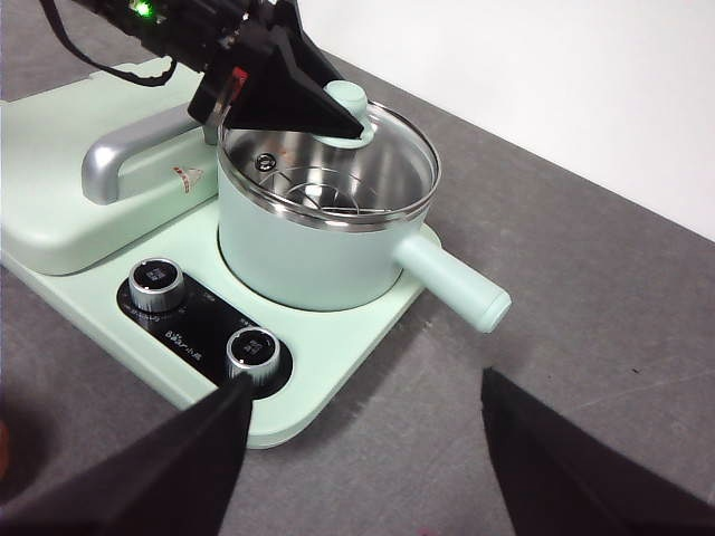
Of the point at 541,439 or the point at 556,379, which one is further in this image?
the point at 556,379

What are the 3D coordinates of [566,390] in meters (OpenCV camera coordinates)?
(0.174, 0.108, 0.438)

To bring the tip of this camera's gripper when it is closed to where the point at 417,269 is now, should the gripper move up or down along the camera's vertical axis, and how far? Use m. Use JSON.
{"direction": "up", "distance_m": 0.027}

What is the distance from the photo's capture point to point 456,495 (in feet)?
1.16

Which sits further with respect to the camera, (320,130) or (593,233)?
(593,233)

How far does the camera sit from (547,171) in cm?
69.1

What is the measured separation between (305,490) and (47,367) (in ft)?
0.66

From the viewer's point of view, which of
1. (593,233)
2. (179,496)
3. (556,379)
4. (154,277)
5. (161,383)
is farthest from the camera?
(593,233)

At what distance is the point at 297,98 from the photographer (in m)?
0.32

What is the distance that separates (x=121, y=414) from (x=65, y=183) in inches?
6.53

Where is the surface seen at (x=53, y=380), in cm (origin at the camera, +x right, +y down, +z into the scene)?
(-21.7, 7.9, 35.0)

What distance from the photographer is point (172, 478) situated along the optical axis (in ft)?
0.27

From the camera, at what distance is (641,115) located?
62.9 cm

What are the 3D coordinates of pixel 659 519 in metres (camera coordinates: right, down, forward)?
(0.038, 0.033, 0.066)

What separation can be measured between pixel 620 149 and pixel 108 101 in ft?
1.96

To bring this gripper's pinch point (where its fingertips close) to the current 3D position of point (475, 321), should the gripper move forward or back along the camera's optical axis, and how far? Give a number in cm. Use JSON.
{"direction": "forward", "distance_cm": 20.2}

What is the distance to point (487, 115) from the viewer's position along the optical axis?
73.4cm

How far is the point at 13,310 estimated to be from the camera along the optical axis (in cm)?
37.9

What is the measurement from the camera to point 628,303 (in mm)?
534

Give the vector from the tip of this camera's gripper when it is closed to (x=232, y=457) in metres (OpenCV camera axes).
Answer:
(-0.029, 0.011, -0.017)

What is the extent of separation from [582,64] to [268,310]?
524 millimetres

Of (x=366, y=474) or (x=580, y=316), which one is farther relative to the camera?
(x=580, y=316)

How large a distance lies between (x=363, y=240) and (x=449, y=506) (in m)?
0.19

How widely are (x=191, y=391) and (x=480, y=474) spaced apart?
213 millimetres

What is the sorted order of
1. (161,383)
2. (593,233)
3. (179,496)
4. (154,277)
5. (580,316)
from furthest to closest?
(593,233), (580,316), (154,277), (161,383), (179,496)

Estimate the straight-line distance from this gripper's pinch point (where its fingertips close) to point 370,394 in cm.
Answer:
28.1

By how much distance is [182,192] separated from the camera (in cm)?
39.1
